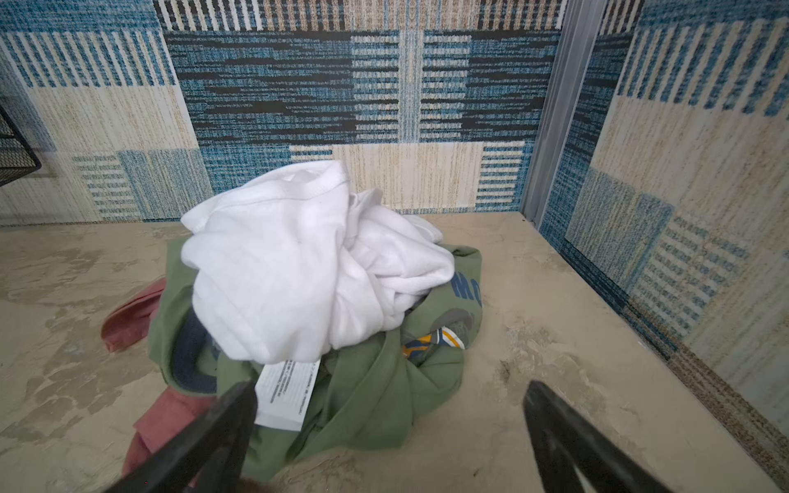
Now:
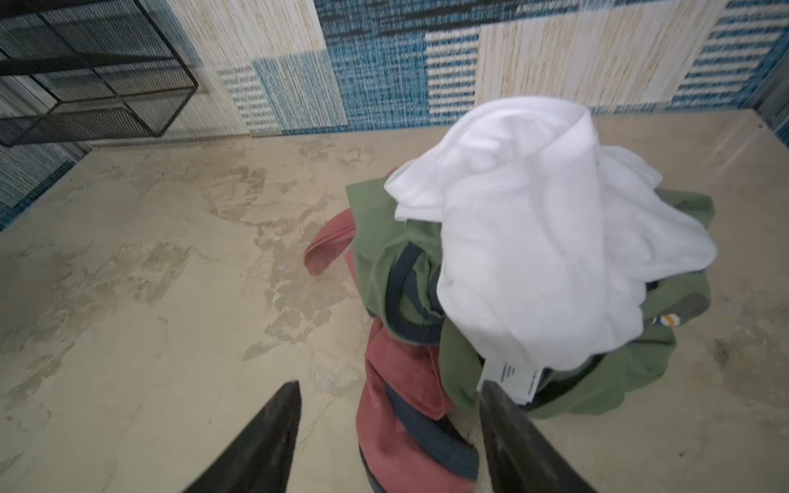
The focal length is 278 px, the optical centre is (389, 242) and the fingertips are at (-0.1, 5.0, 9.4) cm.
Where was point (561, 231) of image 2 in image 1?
[305, 230]
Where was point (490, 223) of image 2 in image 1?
[241, 221]
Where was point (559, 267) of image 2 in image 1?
[291, 250]
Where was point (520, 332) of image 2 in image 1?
[245, 306]
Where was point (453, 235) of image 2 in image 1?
[206, 232]
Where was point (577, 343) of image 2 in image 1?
[302, 313]
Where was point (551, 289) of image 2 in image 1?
[280, 267]
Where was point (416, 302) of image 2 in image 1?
[214, 350]
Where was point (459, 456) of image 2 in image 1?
out of view
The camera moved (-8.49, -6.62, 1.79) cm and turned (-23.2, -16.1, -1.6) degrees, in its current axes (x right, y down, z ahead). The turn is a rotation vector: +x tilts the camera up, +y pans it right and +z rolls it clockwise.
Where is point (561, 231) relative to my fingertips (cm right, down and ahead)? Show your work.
Match in image 1: (305, 230)
Lens distortion: small
With the camera's turn undone = (305, 230) rotated by (23.2, 16.1, 1.6) degrees = (384, 110)
Parallax in x = 384 - 561 = -177 px
Pixels from centre = 384 - 389 = -5 px
Depth = (focal length * move right - pixels from centre * move ahead) / parallax = (278 * (-8.49) - (-5) * 1.79) / (-177) = (-2360.22 - (-8.95)) / (-177) = -2351.27 / (-177) = 13.3 cm
Right of the camera = (x - centre x) * depth / focal length = (561 - 389) * 13.3 / 278 = 8.2 cm
Down from the camera = (y - centre y) * depth / focal length = (231 - 242) * 13.3 / 278 = -0.5 cm
Offset = (right, down, depth) - fingertips = (8.2, -0.5, 13.3) - (-0.1, 5.0, 9.4) = (8.3, -5.5, 3.9) cm
Is that point where the fingertips would close? no
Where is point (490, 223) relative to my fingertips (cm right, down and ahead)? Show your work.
Match in image 1: (241, 221)
Lens distortion: small
With the camera's turn undone = (241, 221) rotated by (23.2, 16.1, 1.6) degrees = (322, 102)
Parallax in x = 322 - 490 = -168 px
Pixels from centre = 322 - 389 = -67 px
Depth = (focal length * move right - pixels from centre * move ahead) / parallax = (278 * (-8.49) - (-67) * 1.79) / (-168) = (-2360.22 - (-119.93)) / (-168) = -2240.29 / (-168) = 13.3 cm
Right of the camera = (x - centre x) * depth / focal length = (490 - 389) * 13.3 / 278 = 4.8 cm
Down from the camera = (y - centre y) * depth / focal length = (223 - 242) * 13.3 / 278 = -0.9 cm
Offset = (right, down, depth) - fingertips = (4.8, -0.9, 13.3) - (-0.1, 5.0, 9.4) = (4.9, -5.9, 3.9) cm
Is that point where the fingertips would close? no
